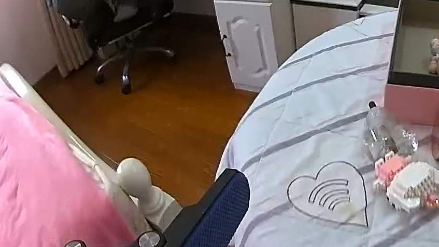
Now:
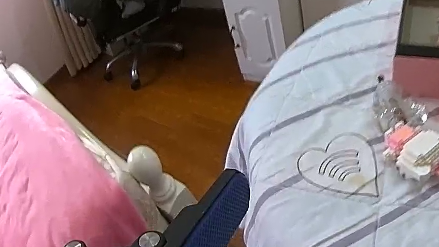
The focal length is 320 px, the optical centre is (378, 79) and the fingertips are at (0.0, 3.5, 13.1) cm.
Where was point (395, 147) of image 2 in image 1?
[385, 178]
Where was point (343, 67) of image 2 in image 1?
[334, 91]
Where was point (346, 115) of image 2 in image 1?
[337, 142]
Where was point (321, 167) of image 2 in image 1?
[310, 195]
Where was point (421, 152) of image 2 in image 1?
[410, 185]
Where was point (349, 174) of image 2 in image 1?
[339, 203]
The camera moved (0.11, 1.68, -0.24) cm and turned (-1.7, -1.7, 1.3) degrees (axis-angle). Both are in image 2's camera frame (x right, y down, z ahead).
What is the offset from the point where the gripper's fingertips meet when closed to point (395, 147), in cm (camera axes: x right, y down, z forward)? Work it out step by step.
Match in image 1: (385, 178)
Lens distortion: too large to triangulate
Depth by eye ≈ 25.4 cm
Right of the camera = (x - centre x) * depth / focal length = (395 - 378) * 25.4 / 320 = 1.3 cm
Down from the camera = (y - centre y) * depth / focal length = (147 - 79) * 25.4 / 320 = 5.4 cm
Offset = (right, down, depth) - fingertips = (1.3, 5.4, 25.4) - (0.0, 3.5, 13.1) = (1.3, 1.9, 12.3) cm
Between the fingers? no
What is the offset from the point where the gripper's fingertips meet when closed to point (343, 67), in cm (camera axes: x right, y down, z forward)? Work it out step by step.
Match in image 1: (334, 91)
Lens distortion: small
With the camera's turn undone = (334, 91) rotated by (1.7, 1.7, -1.3) degrees = (344, 82)
Shift in y = 82 - 67 = 15 px
Pixels from centre = 82 - 79 = 3 px
Depth = (focal length * move down - pixels from centre * move ahead) / shift = (320 * 1.68 - 3 * (-0.24)) / 15 = (537.6 - (-0.72)) / 15 = 538.32 / 15 = 35.9 cm
Right of the camera = (x - centre x) * depth / focal length = (343 - 378) * 35.9 / 320 = -3.9 cm
Down from the camera = (y - centre y) * depth / focal length = (67 - 79) * 35.9 / 320 = -1.3 cm
Offset = (right, down, depth) - fingertips = (-3.9, -1.3, 35.9) - (0.0, 3.5, 13.1) = (-3.9, -4.8, 22.8) cm
Between the fingers? no
